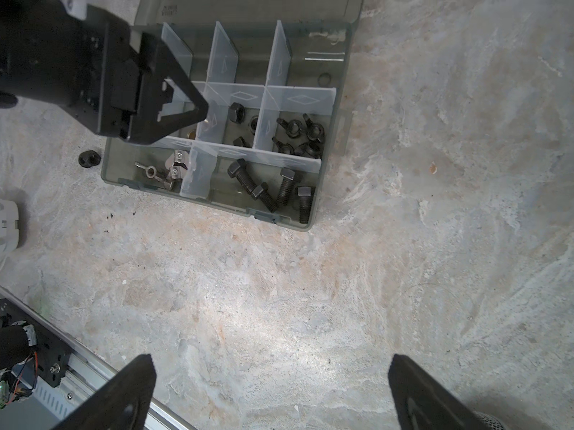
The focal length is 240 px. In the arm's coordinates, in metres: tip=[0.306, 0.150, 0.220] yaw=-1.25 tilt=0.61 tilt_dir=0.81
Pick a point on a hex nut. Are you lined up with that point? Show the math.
Hex nut: pixel (236, 111)
Where the gripper would land, going straight down: (321, 287)
Error right in the image ≈ -0.101 m
Error up in the image ≈ 0.207 m
Image right, in the arm's axes = (cos(yaw), sin(yaw)) = (cos(-1.25), sin(-1.25)) = (0.315, -0.949)
Image up, in the arm's axes = (-sin(yaw), cos(yaw)) = (0.949, 0.315)
Move = error right × image right + error up × image up = -0.101 × (0.315, -0.949) + 0.207 × (0.949, 0.315) = (0.165, 0.161) m
Target = tip + move = (0.306, 0.150) + (0.165, 0.161) = (0.471, 0.311) m
Length of the move = √(0.165² + 0.161²) = 0.231 m
Lined up (within 0.02 m)? 0.231 ≥ 0.02, so no
